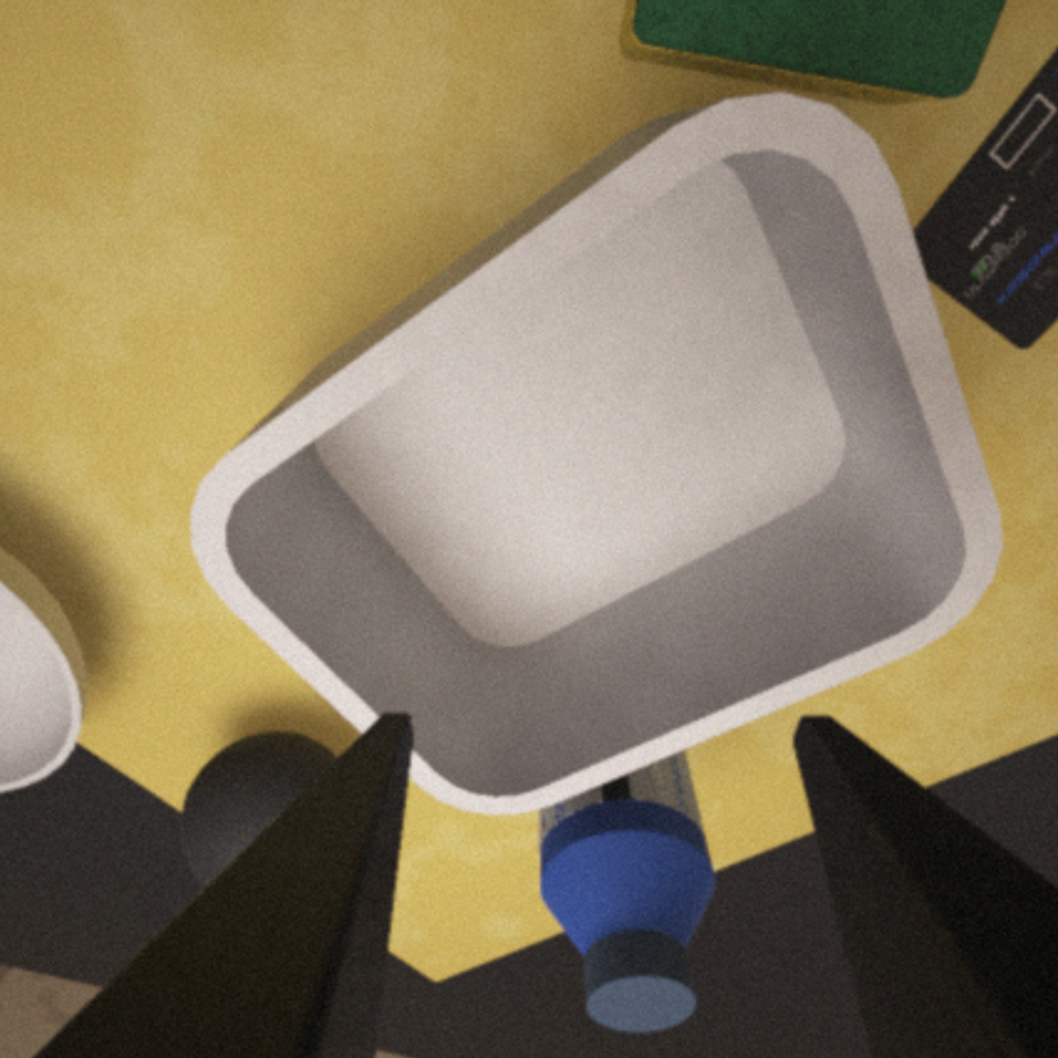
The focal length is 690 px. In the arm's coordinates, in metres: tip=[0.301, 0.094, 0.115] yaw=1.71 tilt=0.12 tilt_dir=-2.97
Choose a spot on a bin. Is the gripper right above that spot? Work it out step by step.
Bin: at (623, 467)
Spot straight below the gripper: (571, 439)
Error right in the image ≈ 0.017 m
Error up in the image ≈ -0.009 m
Image right, in the arm's axes = (cos(yaw), sin(yaw)) = (cos(1.71), sin(1.71)) = (-0.139, 0.990)
Image up, in the arm's axes = (-sin(yaw), cos(yaw)) = (-0.990, -0.139)
Move = error right × image right + error up × image up = 0.017 × (-0.139, 0.990) + (-0.009) × (-0.990, -0.139) = (0.007, 0.018) m
Target = tip + move = (0.301, 0.094) + (0.007, 0.018) = (0.308, 0.112) m
Distance to move = √(0.007² + 0.018²) = 0.019 m
Lined up (within 0.02 m)? 0.019 < 0.02, so yes
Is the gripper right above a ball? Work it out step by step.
Ball: at (244, 796)
Spot straight below the gripper: (571, 439)
Error right in the image ≈ -0.117 m
Error up in the image ≈ -0.117 m
Image right, in the arm's axes = (cos(yaw), sin(yaw)) = (cos(1.71), sin(1.71)) = (-0.139, 0.990)
Image up, in the arm's axes = (-sin(yaw), cos(yaw)) = (-0.990, -0.139)
Move = error right × image right + error up × image up = -0.117 × (-0.139, 0.990) + (-0.117) × (-0.990, -0.139) = (0.132, -0.100) m
Target = tip + move = (0.301, 0.094) + (0.132, -0.100) = (0.433, -0.006) m
Distance to move = √(0.132² + (-0.100)²) = 0.166 m
Lined up (within 0.02 m)? 0.166 ≥ 0.02, so no
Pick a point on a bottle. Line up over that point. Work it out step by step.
Bottle: at (630, 890)
Spot straight below the gripper: (571, 439)
Error right in the image ≈ 0.016 m
Error up in the image ≈ -0.100 m
Image right, in the arm's axes = (cos(yaw), sin(yaw)) = (cos(1.71), sin(1.71)) = (-0.139, 0.990)
Image up, in the arm's axes = (-sin(yaw), cos(yaw)) = (-0.990, -0.139)
Move = error right × image right + error up × image up = 0.016 × (-0.139, 0.990) + (-0.100) × (-0.990, -0.139) = (0.097, 0.030) m
Target = tip + move = (0.301, 0.094) + (0.097, 0.030) = (0.398, 0.124) m
Distance to move = √(0.097² + 0.030²) = 0.102 m
Lined up before moving (within 0.02 m)? 0.102 ≥ 0.02, so no
